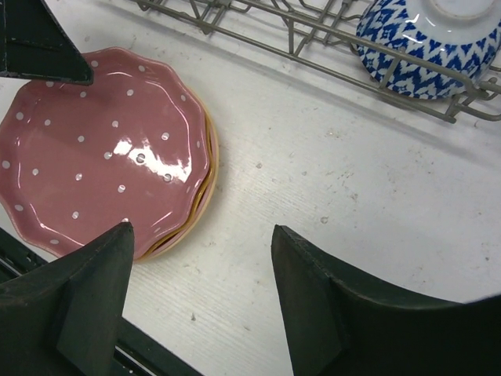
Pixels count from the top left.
Q1. From the fingertips, how far forward (along the gripper axis) is the rack @ <295, 19>, in cm? Reply in plain English.
A1. 20.0 cm along the approach axis.

Q2. Along the line the hand is pointing, how far ahead of the fingertips does the blue-white bowl @ <449, 31> lie, in cm? Reply in plain English.
A2. I'd say 16.9 cm.

Q3. Is the rack @ <295, 19> on the gripper's line, within 3.2 cm? Return a boolean.
A3. False

